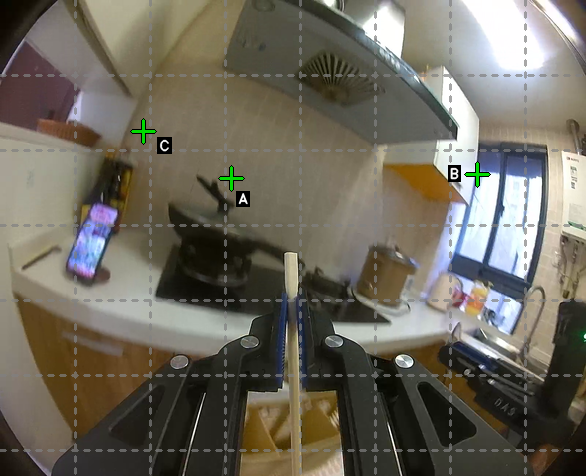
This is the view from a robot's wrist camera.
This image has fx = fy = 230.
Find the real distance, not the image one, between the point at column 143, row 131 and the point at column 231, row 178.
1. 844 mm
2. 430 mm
2
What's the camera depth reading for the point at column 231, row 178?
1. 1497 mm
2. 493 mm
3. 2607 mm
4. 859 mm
4
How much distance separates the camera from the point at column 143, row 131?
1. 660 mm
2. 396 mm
1
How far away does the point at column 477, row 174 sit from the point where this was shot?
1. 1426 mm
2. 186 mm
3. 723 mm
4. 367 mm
1
